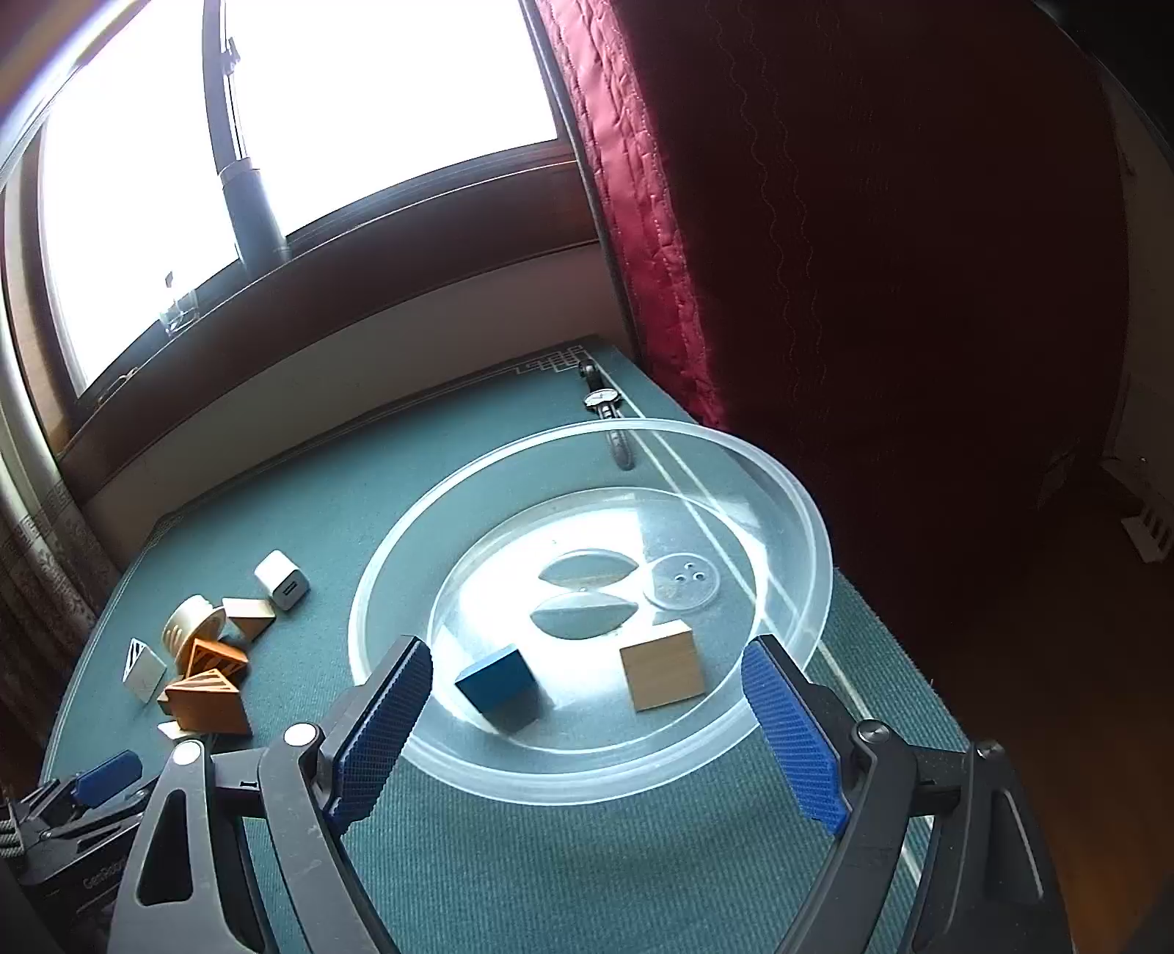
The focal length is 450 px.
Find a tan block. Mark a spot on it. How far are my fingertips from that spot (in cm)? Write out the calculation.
Where the fingertips would meet: at (594, 640), depth ≈ 12.9 cm
Tan block: at (664, 671), depth ≈ 16.9 cm
Forward = object depth − fingertip depth = 16.9 − 12.9 = 4.0 cm
Right of the fingertips ≈ 2.8 cm
Down from the fingertips ≈ 2.5 cm
Distance = √(forward² + right² + down²) = √(4.0² + 2.8² + 2.5²) = 5.5 cm
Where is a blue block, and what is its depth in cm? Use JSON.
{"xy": [499, 686], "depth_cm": 17.7}
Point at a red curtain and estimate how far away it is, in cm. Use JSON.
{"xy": [660, 257], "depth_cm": 31.0}
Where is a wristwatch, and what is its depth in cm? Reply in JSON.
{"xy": [605, 400], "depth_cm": 37.4}
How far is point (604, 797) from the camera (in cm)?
11.5
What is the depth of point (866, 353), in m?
0.311
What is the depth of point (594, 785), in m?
0.117
